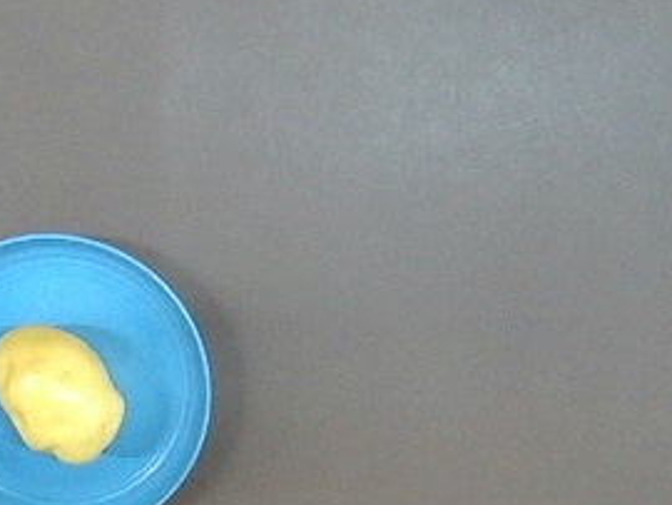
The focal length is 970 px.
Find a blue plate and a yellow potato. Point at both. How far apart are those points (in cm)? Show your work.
Blue plate: pixel (70, 282), depth ≈ 60.8 cm
Yellow potato: pixel (60, 399), depth ≈ 57.2 cm
Difference in the image plane ≈ 7.1 cm
Depth difference = 60.8 − 57.2 = 3.6 cm
Total distance = √(difference in the image plane² + depth difference²) = √(7.1² + 3.6²) = 8.0 cm
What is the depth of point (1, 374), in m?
0.58
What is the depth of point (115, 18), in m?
0.59
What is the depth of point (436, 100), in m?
0.59
